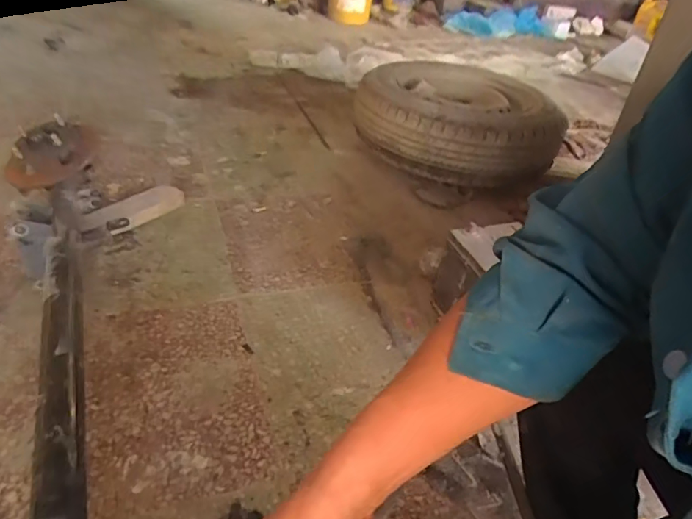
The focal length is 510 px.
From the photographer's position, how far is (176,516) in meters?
0.669

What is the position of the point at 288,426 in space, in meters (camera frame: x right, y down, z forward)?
(-0.089, 0.259, 0.794)

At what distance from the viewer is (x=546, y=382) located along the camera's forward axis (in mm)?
356

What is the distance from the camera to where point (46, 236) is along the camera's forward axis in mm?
943

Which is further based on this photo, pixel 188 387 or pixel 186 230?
pixel 186 230

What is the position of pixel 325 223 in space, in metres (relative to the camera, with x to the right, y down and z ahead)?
(-0.050, -0.090, 1.264)

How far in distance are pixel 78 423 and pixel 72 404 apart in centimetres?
3.4

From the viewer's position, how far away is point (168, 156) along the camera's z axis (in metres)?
1.548

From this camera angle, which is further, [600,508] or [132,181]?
[132,181]

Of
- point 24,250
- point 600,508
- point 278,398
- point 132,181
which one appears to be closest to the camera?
point 600,508

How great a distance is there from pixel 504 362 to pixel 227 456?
531mm

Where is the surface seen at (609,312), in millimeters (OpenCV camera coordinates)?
(174, 35, 339)

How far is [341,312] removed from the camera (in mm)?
1015

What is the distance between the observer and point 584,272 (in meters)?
0.337

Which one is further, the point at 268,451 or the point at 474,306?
the point at 268,451

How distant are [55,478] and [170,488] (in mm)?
168

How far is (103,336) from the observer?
0.923 m

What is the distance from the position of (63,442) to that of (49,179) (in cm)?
74.8

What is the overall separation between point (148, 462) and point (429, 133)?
944 mm

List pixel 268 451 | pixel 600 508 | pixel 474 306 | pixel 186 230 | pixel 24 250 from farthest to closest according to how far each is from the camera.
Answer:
pixel 186 230
pixel 24 250
pixel 268 451
pixel 600 508
pixel 474 306

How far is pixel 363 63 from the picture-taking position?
2.333m

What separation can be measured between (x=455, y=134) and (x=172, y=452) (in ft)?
3.071

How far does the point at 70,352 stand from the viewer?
73.9cm
